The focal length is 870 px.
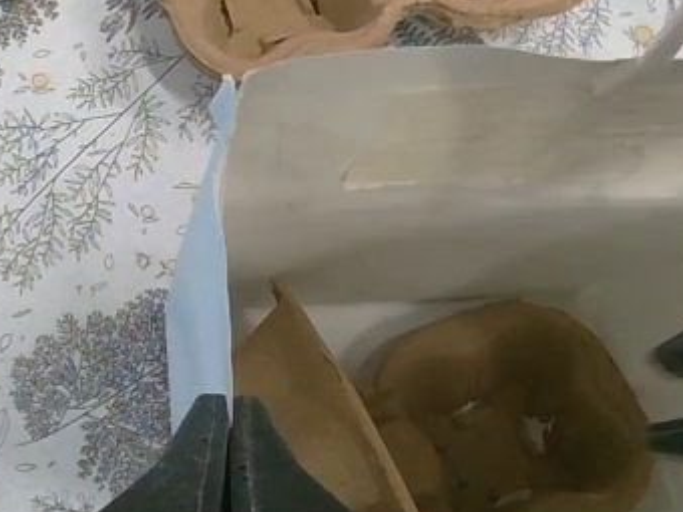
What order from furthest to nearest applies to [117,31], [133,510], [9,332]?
[117,31]
[9,332]
[133,510]

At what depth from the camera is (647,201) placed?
214mm

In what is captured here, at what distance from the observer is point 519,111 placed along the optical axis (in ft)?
0.572

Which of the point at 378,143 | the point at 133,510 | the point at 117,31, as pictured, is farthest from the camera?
the point at 117,31

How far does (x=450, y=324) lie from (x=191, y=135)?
0.503 ft

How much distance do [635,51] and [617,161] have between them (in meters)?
0.317

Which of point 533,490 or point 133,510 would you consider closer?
point 133,510

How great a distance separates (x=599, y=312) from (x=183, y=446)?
285 mm

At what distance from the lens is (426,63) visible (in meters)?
0.158

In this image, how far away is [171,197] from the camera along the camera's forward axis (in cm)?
40.9

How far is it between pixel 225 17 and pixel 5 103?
0.115 meters

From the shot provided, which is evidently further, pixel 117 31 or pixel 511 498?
pixel 117 31

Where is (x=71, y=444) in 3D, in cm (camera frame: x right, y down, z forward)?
(-12.2, 8.5, 37.4)

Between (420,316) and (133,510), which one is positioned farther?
(420,316)

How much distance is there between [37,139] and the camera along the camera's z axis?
401 millimetres

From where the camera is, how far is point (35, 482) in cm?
36.7

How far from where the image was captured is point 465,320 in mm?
382

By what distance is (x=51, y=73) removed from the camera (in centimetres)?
41.0

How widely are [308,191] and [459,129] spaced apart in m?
0.039

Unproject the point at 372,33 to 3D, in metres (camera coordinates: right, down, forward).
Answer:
(0.012, -0.099, 0.392)

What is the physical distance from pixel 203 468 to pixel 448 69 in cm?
9.0

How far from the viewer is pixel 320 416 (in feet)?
0.934

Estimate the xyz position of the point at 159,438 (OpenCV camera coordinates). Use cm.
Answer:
(-8.3, 8.3, 38.4)
